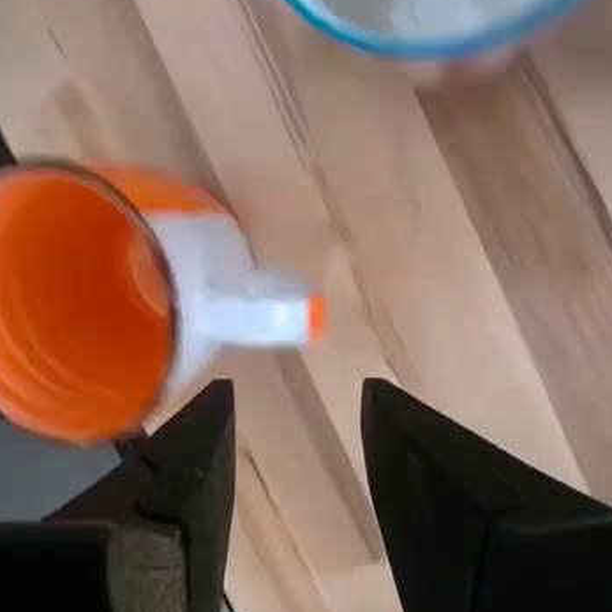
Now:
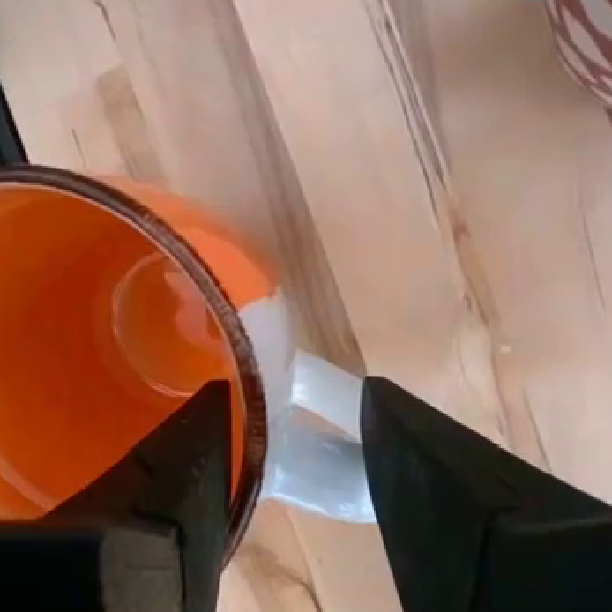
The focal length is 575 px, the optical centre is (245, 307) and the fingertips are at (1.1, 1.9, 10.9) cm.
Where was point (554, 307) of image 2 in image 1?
[392, 228]
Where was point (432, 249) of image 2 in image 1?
[303, 192]
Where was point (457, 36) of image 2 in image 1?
[306, 37]
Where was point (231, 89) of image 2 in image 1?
[148, 82]
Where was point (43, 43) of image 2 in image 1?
[13, 65]
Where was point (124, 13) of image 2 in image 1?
[71, 38]
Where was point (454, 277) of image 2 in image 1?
[321, 213]
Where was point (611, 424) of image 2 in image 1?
[441, 311]
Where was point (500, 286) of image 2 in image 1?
[352, 215]
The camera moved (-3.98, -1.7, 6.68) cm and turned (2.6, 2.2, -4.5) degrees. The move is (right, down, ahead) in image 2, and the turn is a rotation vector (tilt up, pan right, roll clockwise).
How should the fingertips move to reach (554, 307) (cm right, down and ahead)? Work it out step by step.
In image 1: (392, 228)
Lens distortion: small
Corrected for the turn = (392, 228) rotated by (-2.6, -2.2, 4.5) degrees = (373, 266)
Parallax in x = 373 − 554 = -181 px
Pixels from centre = 373 − 245 = 128 px
Depth = (focal length × move right − pixels from centre × move ahead) ÷ parallax = (575 × (-3.98) − 128 × 6.68) ÷ (-181) = (-2288.5 − 855.04) ÷ (-181) = -3143.54 ÷ (-181) = 17.4 cm
Right of the camera = (x − centre x) × depth ÷ focal length = (554 − 245) × 17.4 ÷ 575 = 9.4 cm
Down from the camera = (y − centre y) × depth ÷ focal length = (307 − 307) × 17.4 ÷ 575 = 0.0 cm
From the fingertips = (right, down, depth) − fingertips = (9.4, 0.0, 17.4) − (1.1, 1.9, 10.9) = (8.3, -1.9, 6.5) cm
Between the fingers? no
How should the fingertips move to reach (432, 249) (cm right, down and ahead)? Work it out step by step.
In image 1: (303, 192)
Lens distortion: small
Corrected for the turn = (303, 192) rotated by (-2.6, -2.2, 4.5) degrees = (288, 223)
Parallax in x = 288 − 432 = -144 px
Pixels from centre = 288 − 245 = 43 px
Depth = (focal length × move right − pixels from centre × move ahead) ÷ parallax = (575 × (-3.98) − 43 × 6.68) ÷ (-144) = (-2288.5 − 287.24) ÷ (-144) = -2575.74 ÷ (-144) = 17.9 cm
Right of the camera = (x − centre x) × depth ÷ focal length = (432 − 245) × 17.9 ÷ 575 = 5.8 cm
Down from the camera = (y − centre y) × depth ÷ focal length = (249 − 307) × 17.9 ÷ 575 = -1.8 cm
From the fingertips = (right, down, depth) − fingertips = (5.8, -1.8, 17.9) − (1.1, 1.9, 10.9) = (4.7, -3.7, 7.0) cm
Between the fingers? no
